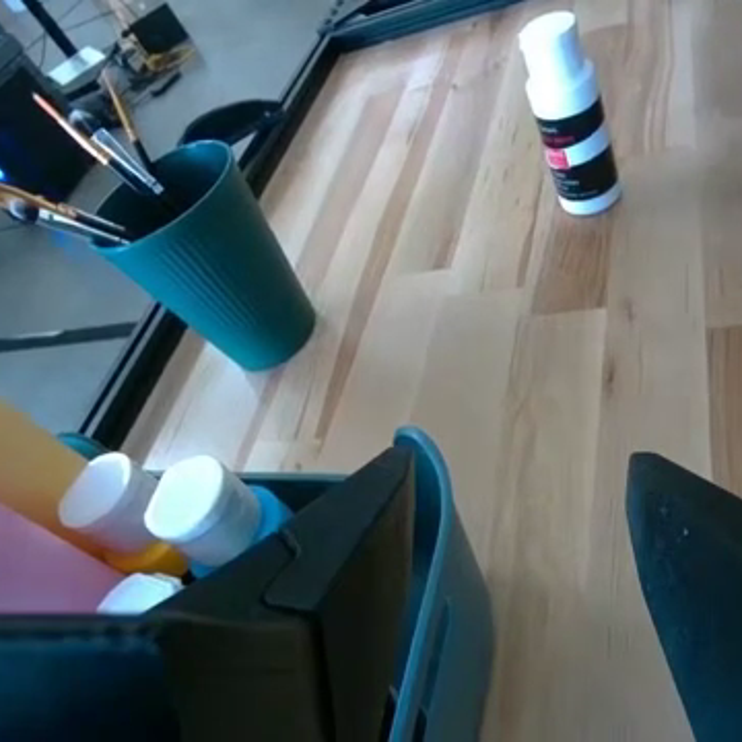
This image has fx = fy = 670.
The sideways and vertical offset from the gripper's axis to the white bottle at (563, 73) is 3.5cm right and 8.2cm up.
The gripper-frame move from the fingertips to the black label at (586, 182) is 5.3cm right, 3.1cm up and 26.6cm forward.
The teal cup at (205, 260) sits 25.4cm from the gripper's fingertips.
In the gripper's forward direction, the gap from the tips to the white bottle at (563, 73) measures 24.0cm.
